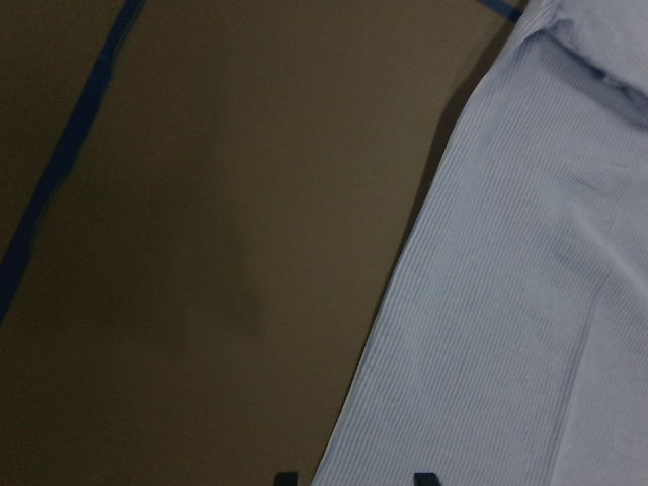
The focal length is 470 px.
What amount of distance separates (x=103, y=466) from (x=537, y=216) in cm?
26.3

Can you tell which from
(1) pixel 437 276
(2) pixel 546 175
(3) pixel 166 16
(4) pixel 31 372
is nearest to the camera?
(4) pixel 31 372

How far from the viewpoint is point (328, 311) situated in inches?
9.60

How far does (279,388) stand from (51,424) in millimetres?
102

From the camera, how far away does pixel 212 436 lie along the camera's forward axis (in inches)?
8.83

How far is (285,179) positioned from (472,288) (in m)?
0.12

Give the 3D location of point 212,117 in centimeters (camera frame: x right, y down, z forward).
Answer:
(-5.5, -6.3, 23.2)

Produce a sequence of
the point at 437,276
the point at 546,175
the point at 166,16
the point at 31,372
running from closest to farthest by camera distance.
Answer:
the point at 31,372 < the point at 166,16 < the point at 437,276 < the point at 546,175

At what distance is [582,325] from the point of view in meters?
0.28

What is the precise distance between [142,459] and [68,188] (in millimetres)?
128

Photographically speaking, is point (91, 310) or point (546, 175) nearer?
point (91, 310)

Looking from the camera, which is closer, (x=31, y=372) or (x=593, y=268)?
(x=31, y=372)

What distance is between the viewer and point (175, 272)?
22.4cm

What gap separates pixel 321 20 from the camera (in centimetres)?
25.1

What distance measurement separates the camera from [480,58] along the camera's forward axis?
27.8cm

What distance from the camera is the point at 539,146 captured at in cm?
28.3

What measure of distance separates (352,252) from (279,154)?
0.208ft

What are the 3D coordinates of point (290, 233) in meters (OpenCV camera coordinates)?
(-0.018, -0.006, 0.240)

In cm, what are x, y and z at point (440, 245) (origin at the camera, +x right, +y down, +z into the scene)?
(6.5, 0.0, 26.1)

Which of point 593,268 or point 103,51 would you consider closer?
point 103,51

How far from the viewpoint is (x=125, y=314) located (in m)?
0.22

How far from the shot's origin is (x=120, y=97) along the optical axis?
221mm

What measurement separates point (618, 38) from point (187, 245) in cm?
28.6
